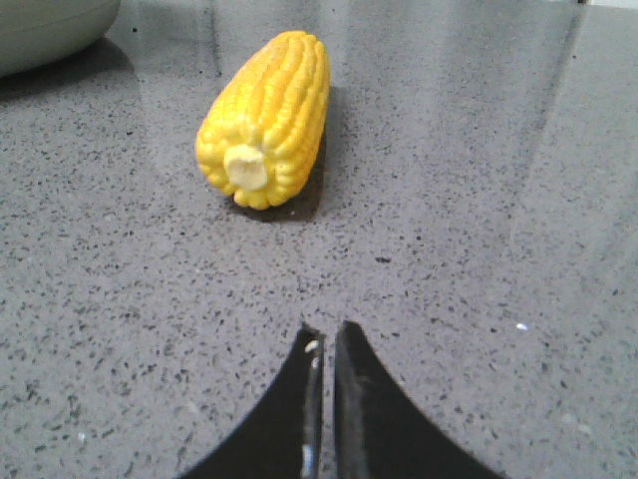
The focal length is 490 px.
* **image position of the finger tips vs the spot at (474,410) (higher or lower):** higher
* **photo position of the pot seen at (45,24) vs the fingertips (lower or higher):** higher
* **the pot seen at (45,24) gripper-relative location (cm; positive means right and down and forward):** (-16.8, -8.2, 23.0)
